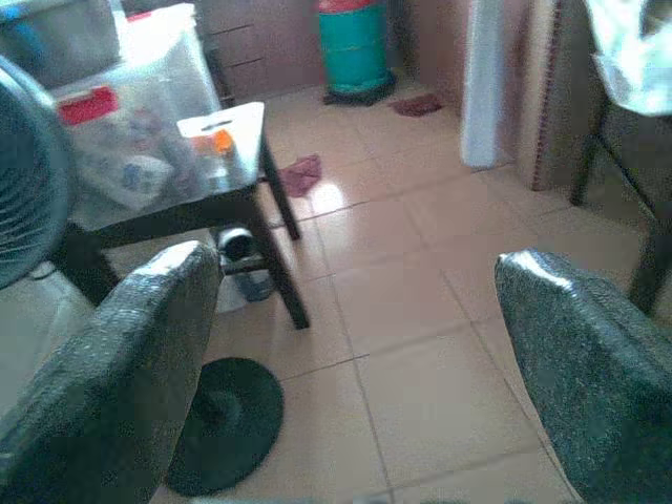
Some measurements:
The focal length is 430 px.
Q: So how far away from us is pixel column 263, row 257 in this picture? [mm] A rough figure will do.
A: About 850 mm.
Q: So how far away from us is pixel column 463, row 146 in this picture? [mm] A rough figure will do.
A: About 1293 mm.
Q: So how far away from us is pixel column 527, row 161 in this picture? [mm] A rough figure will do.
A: About 1165 mm.
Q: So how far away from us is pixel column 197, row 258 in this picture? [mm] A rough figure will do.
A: About 87 mm.
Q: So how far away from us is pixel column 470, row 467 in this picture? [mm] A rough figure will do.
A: About 729 mm.
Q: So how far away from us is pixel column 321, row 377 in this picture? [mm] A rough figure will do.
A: About 898 mm.
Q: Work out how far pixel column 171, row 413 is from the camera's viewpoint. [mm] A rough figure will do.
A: About 73 mm.
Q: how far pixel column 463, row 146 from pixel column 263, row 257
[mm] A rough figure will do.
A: About 766 mm.
